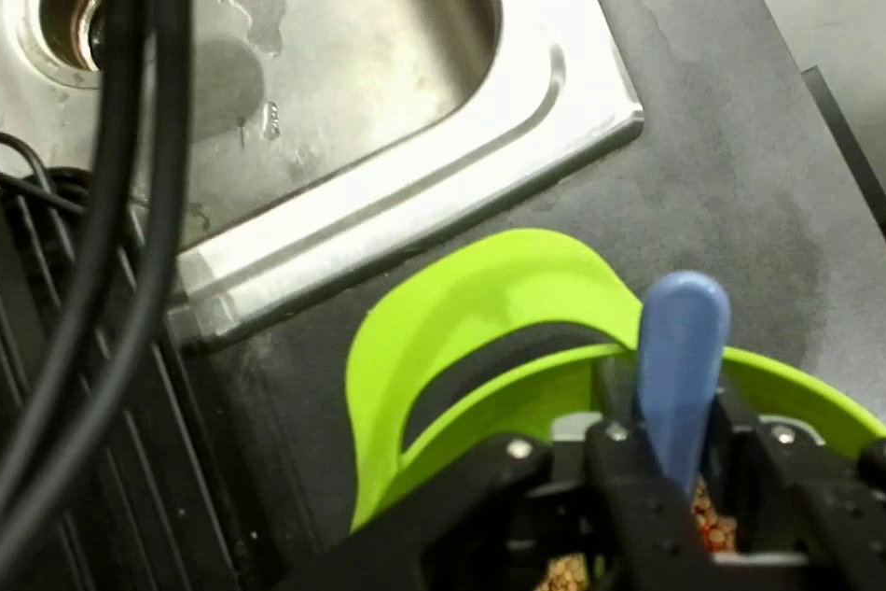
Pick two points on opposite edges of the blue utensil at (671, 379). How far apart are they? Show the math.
Real size ≈ 1.7 cm
Endpoints: (638, 374), (717, 388)
Apparent size = √((717 − 638)² + (388 − 374)²) = 80 px
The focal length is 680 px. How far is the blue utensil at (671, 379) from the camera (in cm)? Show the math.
Depth = focal length × real size ÷ apparent size = 680 × 1.7 ÷ 80 = 14.4 cm
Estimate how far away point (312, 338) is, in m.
0.288
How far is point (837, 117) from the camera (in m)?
1.093
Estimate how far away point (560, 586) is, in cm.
26.1
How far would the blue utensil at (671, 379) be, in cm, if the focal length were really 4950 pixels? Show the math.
Depth = focal length × real size ÷ apparent size = 4950 × 1.7 ÷ 80 = 105.2 cm
